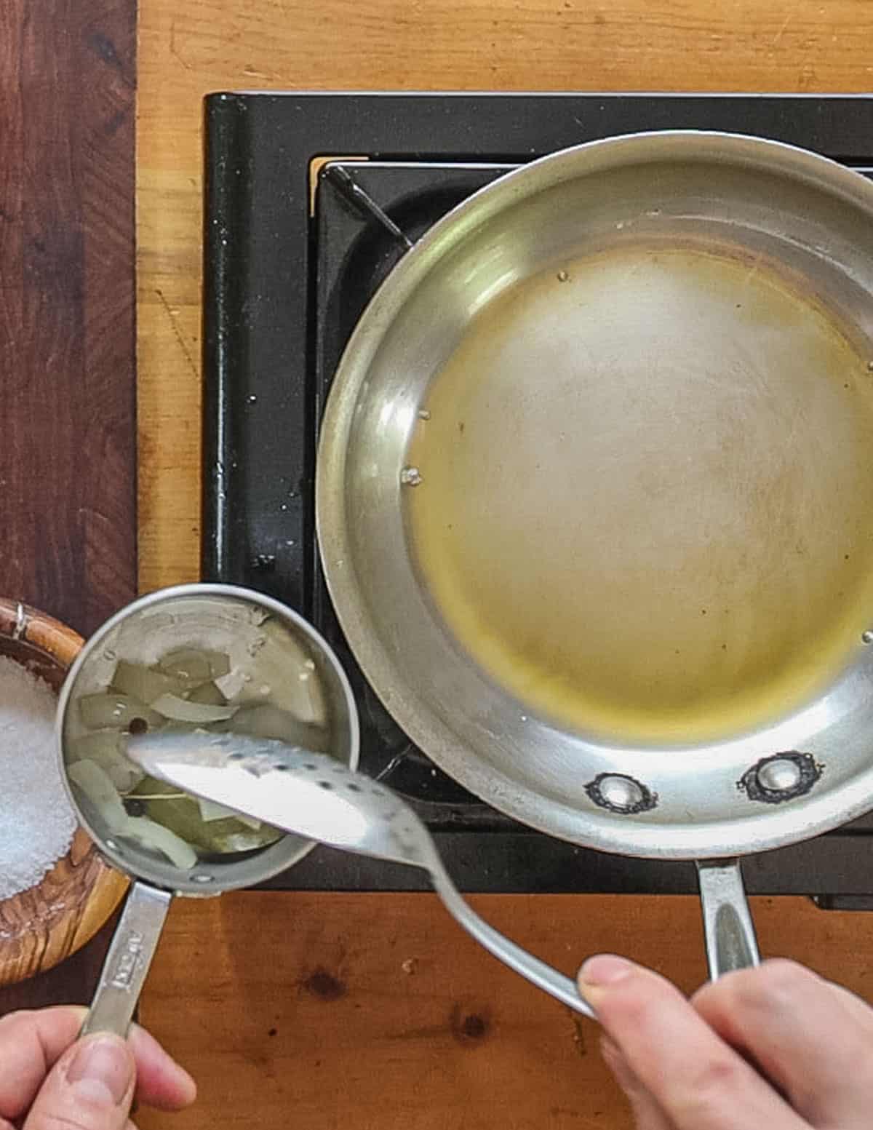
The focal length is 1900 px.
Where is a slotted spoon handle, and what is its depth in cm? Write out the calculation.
Location: (511, 949)
Endpoints: (431, 878), (595, 1019)
Size in pixels = √((595 − 431)² + (1019 − 878)²) = 216 px
True size ≈ 6.8 cm
Depth = focal length × true size ÷ size in pixels = 1900 × 6.8 ÷ 216 = 59.8 cm
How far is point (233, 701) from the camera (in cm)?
69.9
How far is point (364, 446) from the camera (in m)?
0.704
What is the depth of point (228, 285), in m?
0.704
